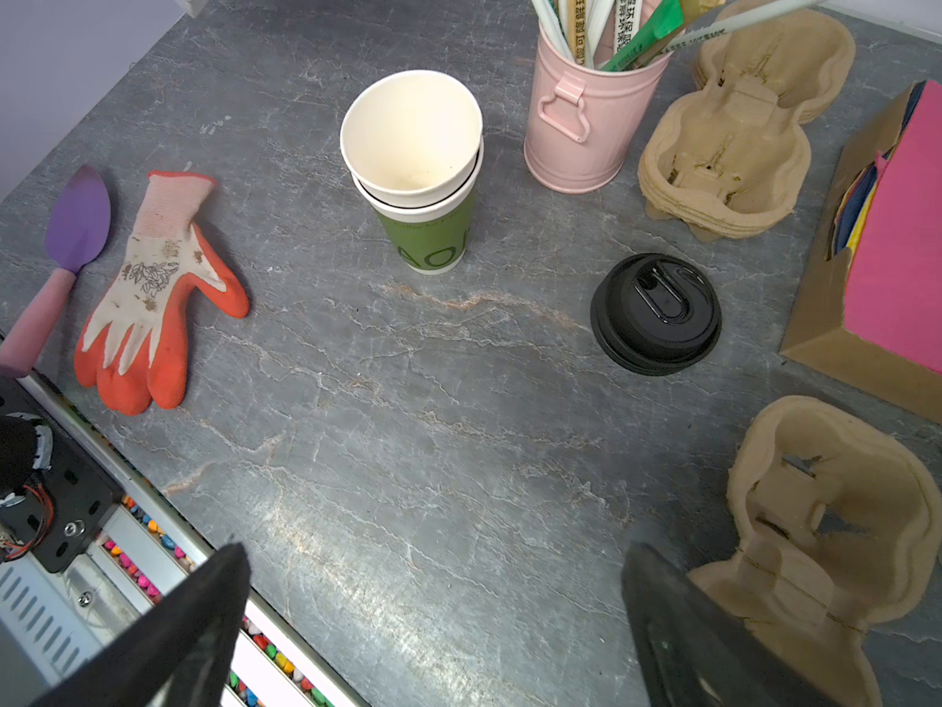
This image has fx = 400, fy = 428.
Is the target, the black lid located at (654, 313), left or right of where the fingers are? right
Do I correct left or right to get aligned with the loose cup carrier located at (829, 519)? right
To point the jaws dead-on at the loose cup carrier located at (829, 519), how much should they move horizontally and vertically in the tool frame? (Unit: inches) 10.9 in to the right, then 5.4 in down
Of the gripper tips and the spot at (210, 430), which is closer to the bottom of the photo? the gripper tips
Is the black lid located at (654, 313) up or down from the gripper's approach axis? down
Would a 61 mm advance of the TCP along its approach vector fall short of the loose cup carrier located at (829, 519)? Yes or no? yes
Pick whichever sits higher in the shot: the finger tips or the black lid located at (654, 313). the black lid located at (654, 313)
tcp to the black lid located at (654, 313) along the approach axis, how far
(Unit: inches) 8.2 in
